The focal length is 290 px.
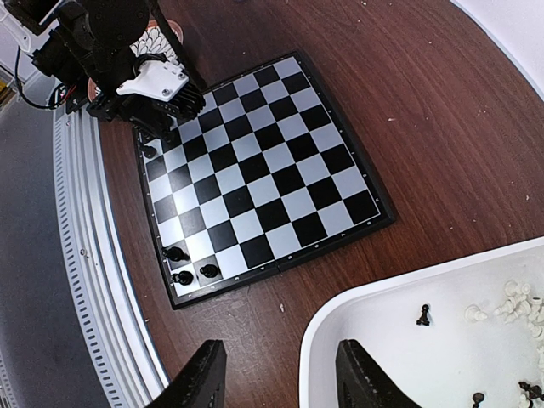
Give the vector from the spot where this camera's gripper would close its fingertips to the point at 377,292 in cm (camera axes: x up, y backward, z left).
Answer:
(-2.8, -15.1, -9.0)

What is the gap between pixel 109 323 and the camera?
0.34 meters

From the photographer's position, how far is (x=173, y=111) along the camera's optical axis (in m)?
0.26

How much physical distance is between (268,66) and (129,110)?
0.675ft

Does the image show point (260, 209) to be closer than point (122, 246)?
Yes

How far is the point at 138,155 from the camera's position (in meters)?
0.39

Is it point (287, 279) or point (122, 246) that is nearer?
point (287, 279)

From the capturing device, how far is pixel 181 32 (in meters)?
0.42

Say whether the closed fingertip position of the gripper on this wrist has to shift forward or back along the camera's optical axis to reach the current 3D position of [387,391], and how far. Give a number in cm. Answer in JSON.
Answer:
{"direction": "back", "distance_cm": 3.3}

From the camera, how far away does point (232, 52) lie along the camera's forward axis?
425mm

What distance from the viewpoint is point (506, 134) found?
31.4cm

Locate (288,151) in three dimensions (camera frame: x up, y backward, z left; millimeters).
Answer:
(61, -344, -14)

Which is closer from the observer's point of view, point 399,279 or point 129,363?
point 399,279

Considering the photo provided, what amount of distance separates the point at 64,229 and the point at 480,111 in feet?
2.23

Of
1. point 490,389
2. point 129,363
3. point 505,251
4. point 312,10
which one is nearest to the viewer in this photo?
point 505,251

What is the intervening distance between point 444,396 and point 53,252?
61.8 centimetres

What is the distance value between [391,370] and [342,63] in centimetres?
41.1

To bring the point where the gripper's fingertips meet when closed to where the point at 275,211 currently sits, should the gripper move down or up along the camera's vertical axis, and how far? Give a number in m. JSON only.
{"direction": "up", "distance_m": 0.044}

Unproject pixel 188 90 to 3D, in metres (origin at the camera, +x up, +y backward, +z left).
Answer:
(0.110, -0.260, 0.087)

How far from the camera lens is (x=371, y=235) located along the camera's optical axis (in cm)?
31.8

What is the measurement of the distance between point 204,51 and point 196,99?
24.2 centimetres

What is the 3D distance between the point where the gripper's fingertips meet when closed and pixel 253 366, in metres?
0.25

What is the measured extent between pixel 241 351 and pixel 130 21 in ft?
1.17

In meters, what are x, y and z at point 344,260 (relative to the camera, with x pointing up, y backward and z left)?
(-0.066, -0.316, -0.077)

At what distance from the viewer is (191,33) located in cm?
45.9

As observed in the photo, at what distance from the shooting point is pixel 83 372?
327 mm

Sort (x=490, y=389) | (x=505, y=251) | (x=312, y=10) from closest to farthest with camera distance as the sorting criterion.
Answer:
(x=505, y=251), (x=490, y=389), (x=312, y=10)
